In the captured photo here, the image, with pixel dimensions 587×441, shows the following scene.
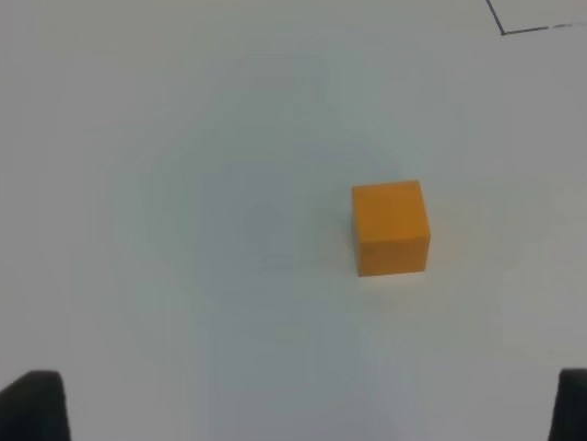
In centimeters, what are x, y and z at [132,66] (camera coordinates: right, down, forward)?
(-12.2, -11.7, 50.6)

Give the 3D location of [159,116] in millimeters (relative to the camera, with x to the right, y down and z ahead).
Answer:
(-96, -74, 474)

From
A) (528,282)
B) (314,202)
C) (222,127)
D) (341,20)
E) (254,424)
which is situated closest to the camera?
(254,424)

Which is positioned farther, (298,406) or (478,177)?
(478,177)

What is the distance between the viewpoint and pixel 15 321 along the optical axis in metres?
0.385

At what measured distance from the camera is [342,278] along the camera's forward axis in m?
0.387

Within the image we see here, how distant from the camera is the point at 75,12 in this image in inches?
21.61

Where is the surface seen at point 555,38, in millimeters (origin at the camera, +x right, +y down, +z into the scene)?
(191, -132, 490)

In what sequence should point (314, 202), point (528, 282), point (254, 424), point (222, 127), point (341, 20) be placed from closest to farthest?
point (254, 424) < point (528, 282) < point (314, 202) < point (222, 127) < point (341, 20)

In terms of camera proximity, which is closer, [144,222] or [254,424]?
[254,424]

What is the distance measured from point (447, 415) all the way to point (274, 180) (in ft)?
0.594

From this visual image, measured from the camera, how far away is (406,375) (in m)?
0.351

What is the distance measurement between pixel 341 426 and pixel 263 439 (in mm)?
40

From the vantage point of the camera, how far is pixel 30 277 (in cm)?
40.2

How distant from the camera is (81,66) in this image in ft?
1.673

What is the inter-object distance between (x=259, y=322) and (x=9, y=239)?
17.2cm

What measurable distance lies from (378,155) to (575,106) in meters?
0.137

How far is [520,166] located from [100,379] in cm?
28.3

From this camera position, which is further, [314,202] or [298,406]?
[314,202]

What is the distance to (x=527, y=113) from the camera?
450 mm

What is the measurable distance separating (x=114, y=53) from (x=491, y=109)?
0.935 feet

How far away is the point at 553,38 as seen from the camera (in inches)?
19.30

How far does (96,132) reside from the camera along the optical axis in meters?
0.469
